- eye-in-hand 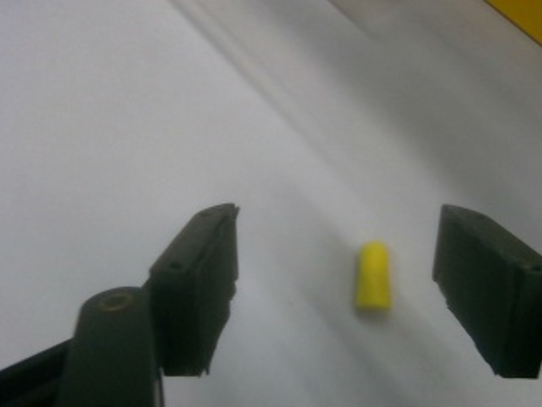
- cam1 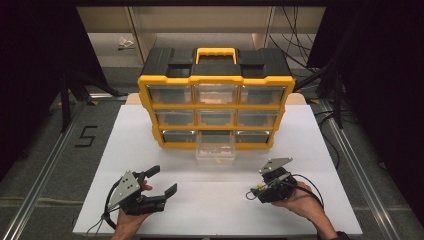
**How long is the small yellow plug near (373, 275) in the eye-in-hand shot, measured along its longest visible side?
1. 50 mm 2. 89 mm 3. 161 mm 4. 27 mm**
4

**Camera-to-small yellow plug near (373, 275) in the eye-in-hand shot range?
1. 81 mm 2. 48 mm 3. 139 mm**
3

